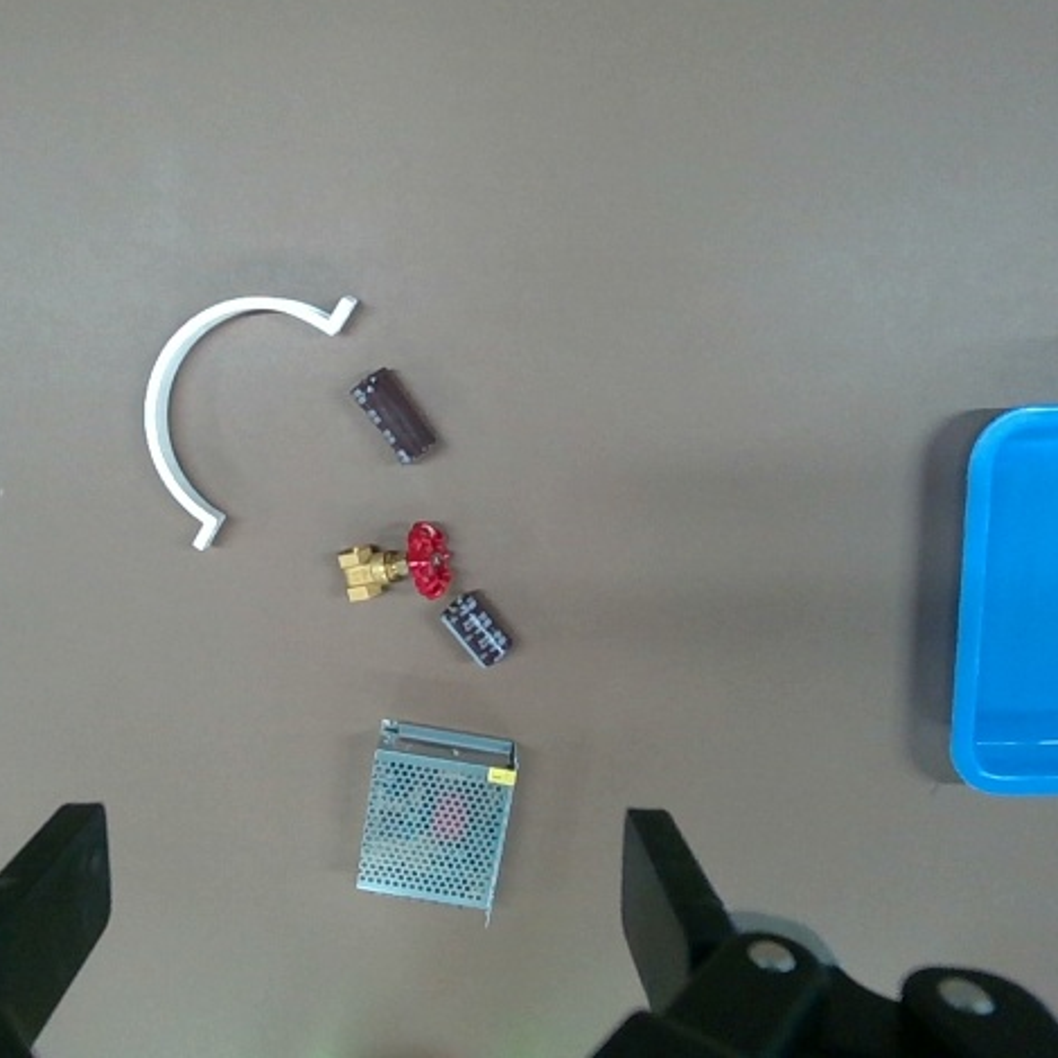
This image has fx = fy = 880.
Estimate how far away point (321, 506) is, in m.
0.616
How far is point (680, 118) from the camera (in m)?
0.558
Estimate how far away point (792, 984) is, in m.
0.099
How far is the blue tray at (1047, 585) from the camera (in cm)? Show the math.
Physical span ≈ 26.0 cm
Opposite edges: (1043, 409), (1043, 792)
Span in pixels = 792 - 409 = 383 px
Distance from the camera = focal length × physical span / span in pixels = 880 × 26.0 / 383 = 59.7 cm
